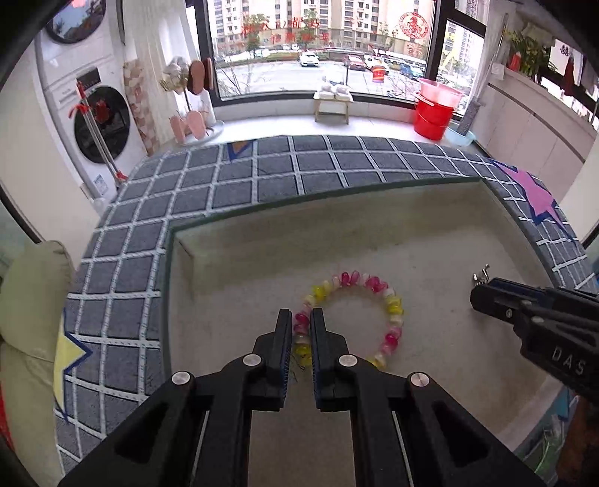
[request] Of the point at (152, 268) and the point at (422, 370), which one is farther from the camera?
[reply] point at (152, 268)
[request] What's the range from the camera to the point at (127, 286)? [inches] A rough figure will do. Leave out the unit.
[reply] 6
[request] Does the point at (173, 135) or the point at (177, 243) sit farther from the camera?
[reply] point at (173, 135)
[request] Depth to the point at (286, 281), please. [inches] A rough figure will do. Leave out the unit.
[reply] 6
